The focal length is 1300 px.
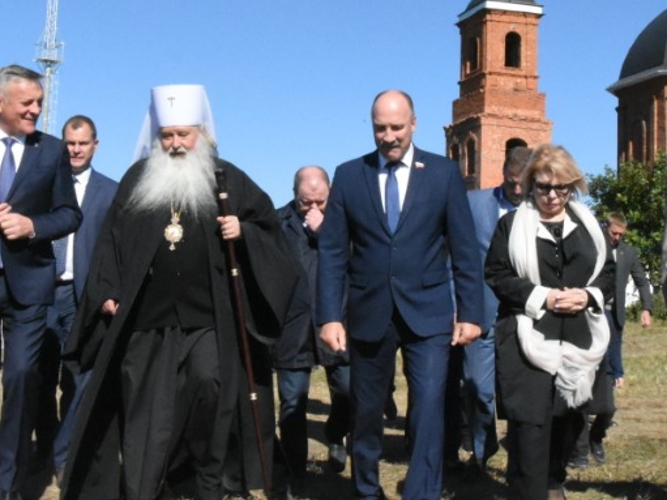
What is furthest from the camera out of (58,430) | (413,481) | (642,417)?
(642,417)

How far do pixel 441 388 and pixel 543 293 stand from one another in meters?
0.71

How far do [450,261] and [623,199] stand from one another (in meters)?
48.0

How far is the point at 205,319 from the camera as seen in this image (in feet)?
23.7

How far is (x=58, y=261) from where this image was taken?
7.92m

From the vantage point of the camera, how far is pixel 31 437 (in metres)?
7.13

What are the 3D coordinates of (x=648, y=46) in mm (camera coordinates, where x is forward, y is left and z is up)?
(61602, -15053, 9731)

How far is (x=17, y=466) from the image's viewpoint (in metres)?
6.83

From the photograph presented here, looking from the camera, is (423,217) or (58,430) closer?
(423,217)

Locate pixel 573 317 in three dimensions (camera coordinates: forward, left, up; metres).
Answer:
(6.70, -1.23, -0.34)

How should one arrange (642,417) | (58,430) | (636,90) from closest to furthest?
(58,430), (642,417), (636,90)

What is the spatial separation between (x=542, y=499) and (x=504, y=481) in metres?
2.00

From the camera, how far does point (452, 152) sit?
68231mm

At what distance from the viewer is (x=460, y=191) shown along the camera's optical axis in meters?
6.73

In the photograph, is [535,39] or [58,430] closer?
[58,430]

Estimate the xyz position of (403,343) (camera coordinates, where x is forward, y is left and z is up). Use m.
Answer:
(6.69, -0.36, -0.47)

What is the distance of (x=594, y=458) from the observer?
9.16 m

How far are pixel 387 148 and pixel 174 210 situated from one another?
1238mm

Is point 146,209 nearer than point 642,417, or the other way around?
point 146,209

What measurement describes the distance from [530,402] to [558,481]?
745 mm

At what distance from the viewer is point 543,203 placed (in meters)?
6.70

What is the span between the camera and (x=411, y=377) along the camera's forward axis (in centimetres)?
661

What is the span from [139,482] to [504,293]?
7.16 ft
